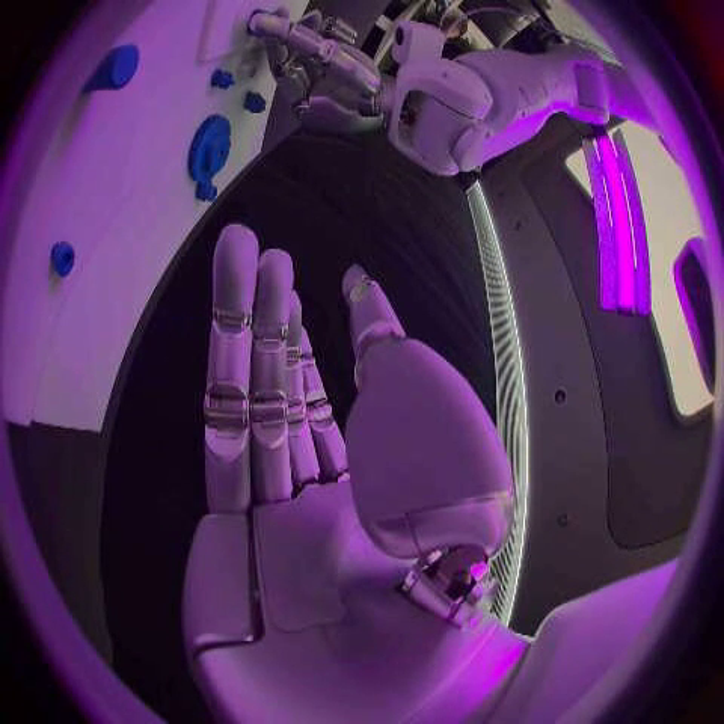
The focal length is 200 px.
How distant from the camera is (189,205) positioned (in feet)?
0.578
